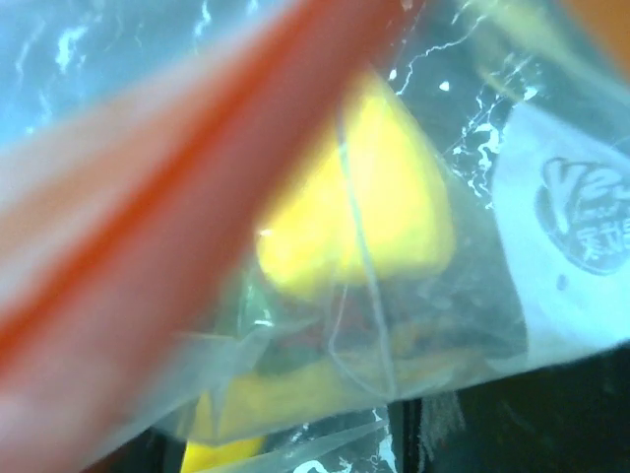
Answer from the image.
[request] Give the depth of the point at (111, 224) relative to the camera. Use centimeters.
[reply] 21.1 cm.
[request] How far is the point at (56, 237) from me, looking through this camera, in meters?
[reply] 0.216 m.
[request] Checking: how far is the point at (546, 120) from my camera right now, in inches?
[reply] 6.5 in.
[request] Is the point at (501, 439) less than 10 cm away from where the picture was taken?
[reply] Yep.
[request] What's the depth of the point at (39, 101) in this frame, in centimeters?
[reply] 30.5 cm.
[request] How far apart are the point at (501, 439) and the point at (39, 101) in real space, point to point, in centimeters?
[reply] 37.6 cm.
